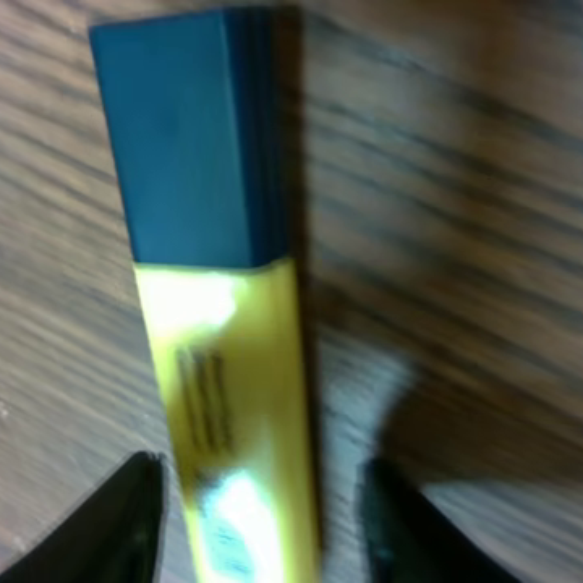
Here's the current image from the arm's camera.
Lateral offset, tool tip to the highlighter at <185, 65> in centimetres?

left: 1.0cm

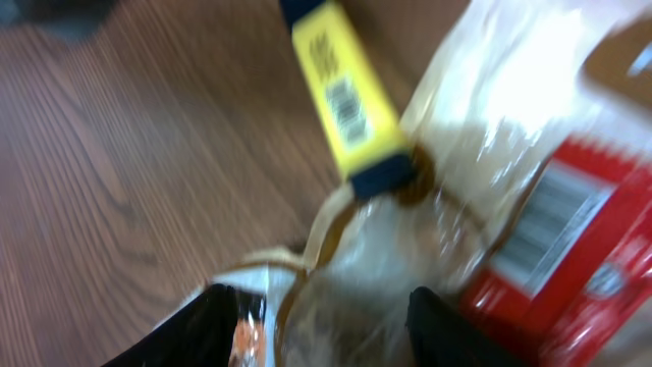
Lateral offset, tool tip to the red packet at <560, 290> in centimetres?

right: 5.7cm

